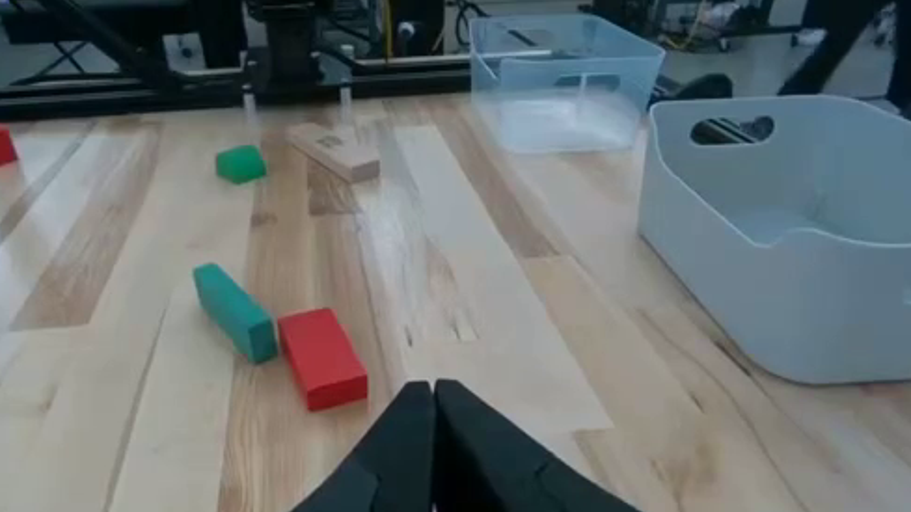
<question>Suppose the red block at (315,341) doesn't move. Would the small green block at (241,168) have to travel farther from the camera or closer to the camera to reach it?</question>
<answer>closer</answer>
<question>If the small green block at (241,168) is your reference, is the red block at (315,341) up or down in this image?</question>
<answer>down</answer>
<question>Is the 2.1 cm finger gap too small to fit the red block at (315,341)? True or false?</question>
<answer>true</answer>
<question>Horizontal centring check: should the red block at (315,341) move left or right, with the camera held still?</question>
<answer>right</answer>
